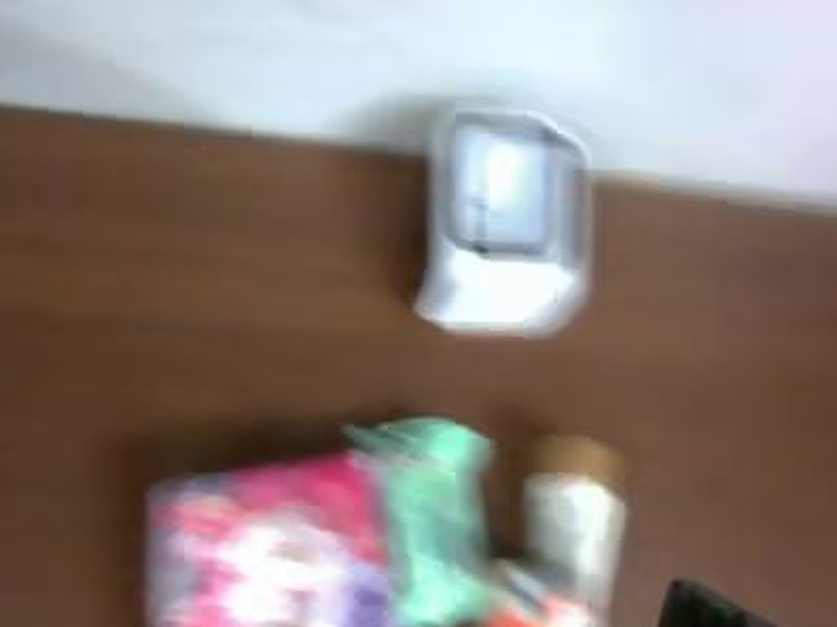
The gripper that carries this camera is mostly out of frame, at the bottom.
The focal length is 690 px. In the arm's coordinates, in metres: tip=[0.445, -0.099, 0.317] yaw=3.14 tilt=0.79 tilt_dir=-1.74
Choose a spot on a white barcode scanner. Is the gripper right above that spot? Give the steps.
White barcode scanner: at (505, 217)
Where the gripper would land: (235, 615)
Gap right in the image ≈ 0.162 m
Gap up in the image ≈ 0.240 m
Image right, in the arm's axes = (cos(yaw), sin(yaw)) = (cos(3.14), sin(3.14)) = (-1.000, 0.002)
Image up, in the arm's axes = (-sin(yaw), cos(yaw)) = (-0.002, -1.000)
Move = gap right · image right + gap up · image up = 0.162 · (-1.000, 0.002) + 0.240 · (-0.002, -1.000) = (-0.162, -0.240) m
New position = tip + move = (0.445, -0.099) + (-0.162, -0.240) = (0.283, -0.339) m
Length of the move = √((-0.162)² + (-0.240)²) = 0.290 m
Lined up (within 0.02 m)? 0.290 ≥ 0.02, so no
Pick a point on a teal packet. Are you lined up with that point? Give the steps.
Teal packet: at (431, 517)
Where the gripper would land: (235, 615)
Gap right in the image ≈ 0.111 m
Gap up in the image ≈ 0.053 m
Image right, in the arm's axes = (cos(yaw), sin(yaw)) = (cos(3.14), sin(3.14)) = (-1.000, 0.002)
Image up, in the arm's axes = (-sin(yaw), cos(yaw)) = (-0.002, -1.000)
Move = gap right · image right + gap up · image up = 0.111 · (-1.000, 0.002) + 0.053 · (-0.002, -1.000) = (-0.111, -0.053) m
New position = tip + move = (0.445, -0.099) + (-0.111, -0.053) = (0.334, -0.152) m
Length of the move = √((-0.111)² + (-0.053)²) = 0.123 m
Lined up (within 0.02 m)? 0.123 ≥ 0.02, so no
